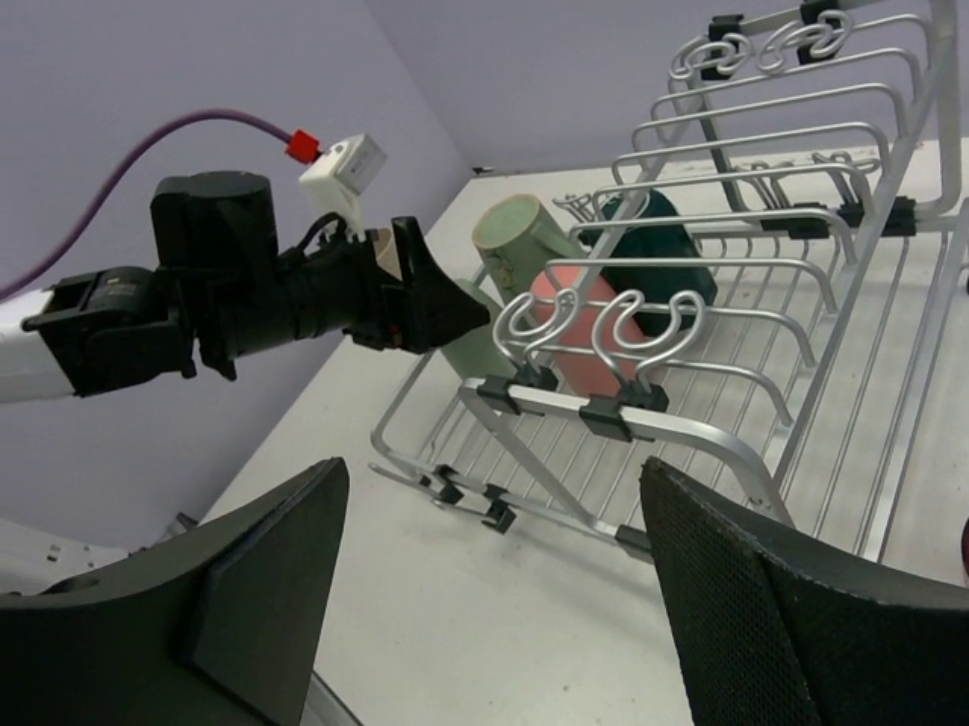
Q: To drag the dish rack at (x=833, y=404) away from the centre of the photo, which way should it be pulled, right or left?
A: right
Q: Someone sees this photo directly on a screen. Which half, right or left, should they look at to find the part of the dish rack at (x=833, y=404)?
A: right
